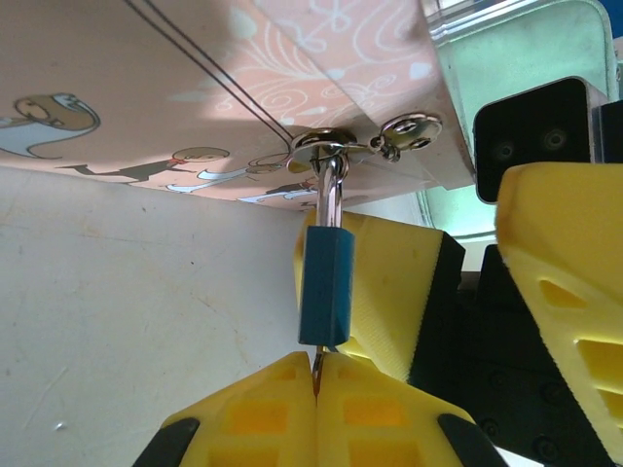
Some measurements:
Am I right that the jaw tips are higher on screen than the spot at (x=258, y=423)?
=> yes
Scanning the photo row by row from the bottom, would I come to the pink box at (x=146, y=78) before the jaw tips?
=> no
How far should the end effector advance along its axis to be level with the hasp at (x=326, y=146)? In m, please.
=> around 0.023 metres
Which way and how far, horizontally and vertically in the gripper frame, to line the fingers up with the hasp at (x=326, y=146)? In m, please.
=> right by 0.002 metres, then up by 0.051 metres
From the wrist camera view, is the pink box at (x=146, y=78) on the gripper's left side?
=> yes
